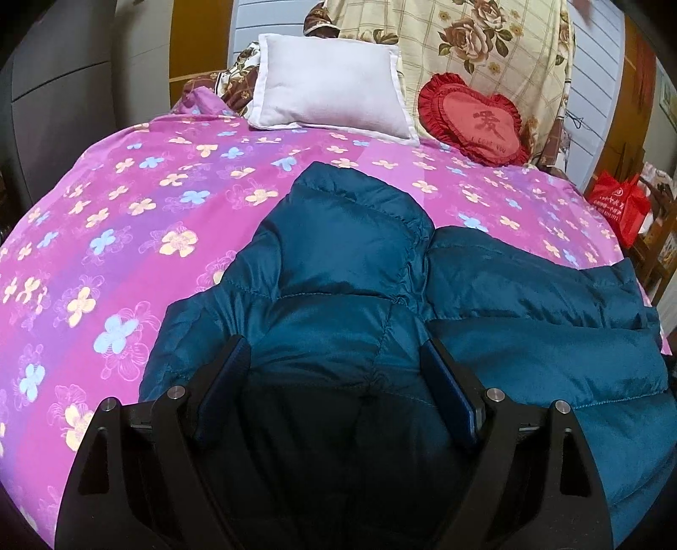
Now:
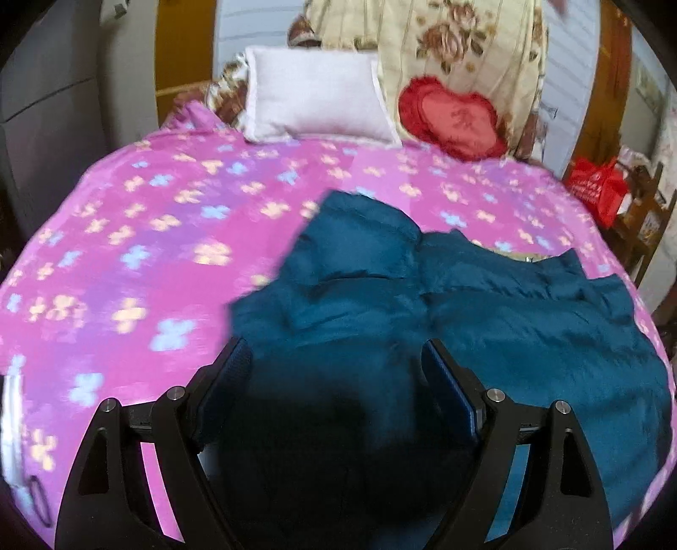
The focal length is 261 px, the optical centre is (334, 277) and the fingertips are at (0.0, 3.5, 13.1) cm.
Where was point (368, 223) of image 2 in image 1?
[363, 210]
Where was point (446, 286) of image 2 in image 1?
[464, 309]
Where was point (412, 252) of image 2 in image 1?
[421, 257]
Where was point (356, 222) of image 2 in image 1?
[346, 209]
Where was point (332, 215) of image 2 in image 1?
[312, 197]
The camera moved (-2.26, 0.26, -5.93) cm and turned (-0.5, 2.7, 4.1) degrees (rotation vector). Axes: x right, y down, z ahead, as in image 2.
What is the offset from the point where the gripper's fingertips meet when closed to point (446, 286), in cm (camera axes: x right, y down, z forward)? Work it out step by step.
Same point in image 1: (464, 309)
Lens distortion: small
Corrected for the turn = (464, 309) rotated by (0.5, -2.7, -4.1) degrees = (451, 297)
Parallax in y = 297 − 286 = 11 px
Pixels from centre = 297 − 277 = 20 px
Depth = (focal length × move down − pixels from centre × move ahead) ÷ parallax = (261 × 0.26 − 20 × (-5.93)) ÷ 11 = (67.86 − (-118.6)) ÷ 11 = 186.46 ÷ 11 = 17.0 cm
Right of the camera ≈ 7.8 cm
Down from the camera ≈ 0.6 cm
From the fingertips = (right, down, depth) − fingertips = (7.8, 0.6, 17.0) − (0.0, 3.5, 13.1) = (7.8, -2.9, 3.9) cm
Between the fingers? no
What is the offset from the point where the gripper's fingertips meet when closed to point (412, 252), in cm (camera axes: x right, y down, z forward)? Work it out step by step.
Same point in image 1: (421, 257)
Lens distortion: small
Corrected for the turn = (421, 257) rotated by (0.5, -2.7, -4.1) degrees = (406, 249)
Parallax in x = 406 − 412 = -6 px, too small to triangulate
Depth by eye ≈ 20.2 cm
Right of the camera ≈ 6.2 cm
Down from the camera ≈ -2.0 cm
From the fingertips = (right, down, depth) − fingertips = (6.2, -2.0, 20.2) − (0.0, 3.5, 13.1) = (6.2, -5.5, 7.1) cm
Between the fingers? no
